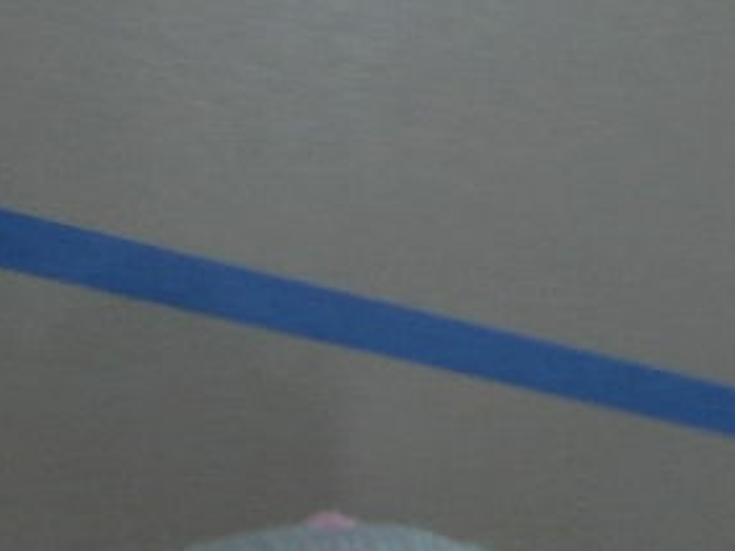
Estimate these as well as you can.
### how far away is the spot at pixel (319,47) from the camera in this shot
227 millimetres, roughly.

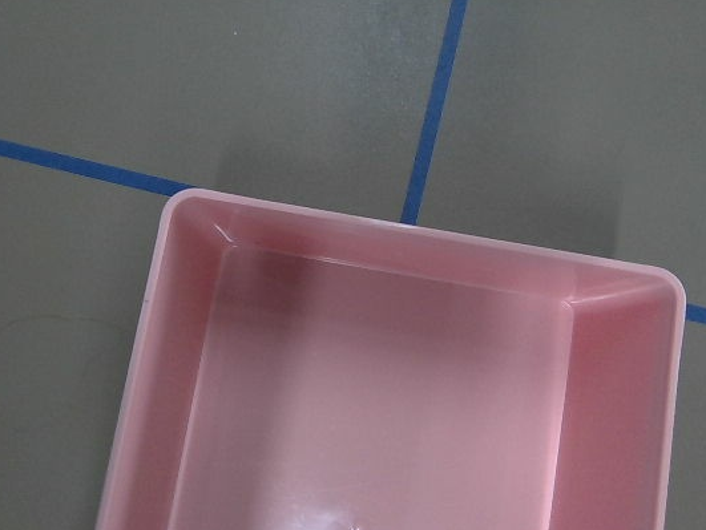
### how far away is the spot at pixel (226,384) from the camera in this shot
370 millimetres, roughly.

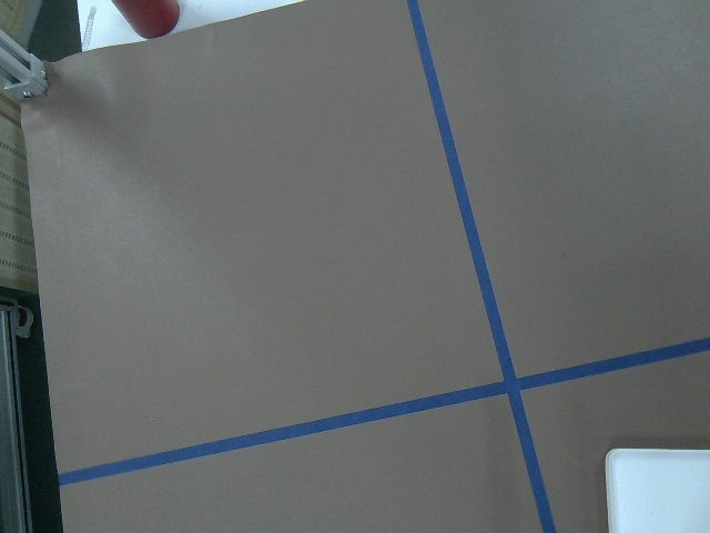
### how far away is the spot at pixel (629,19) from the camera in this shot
485 millimetres, roughly.

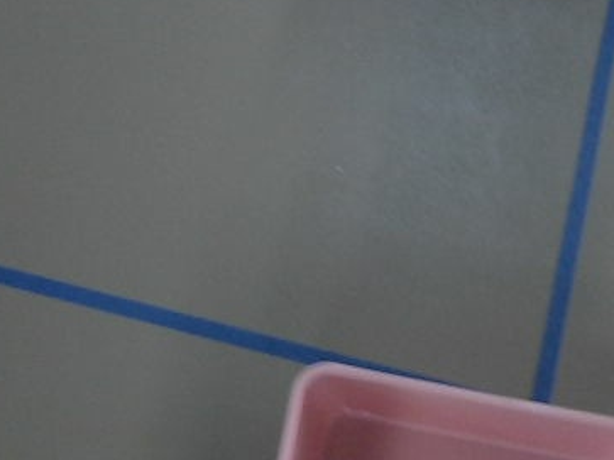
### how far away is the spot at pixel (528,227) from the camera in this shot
438 millimetres, roughly.

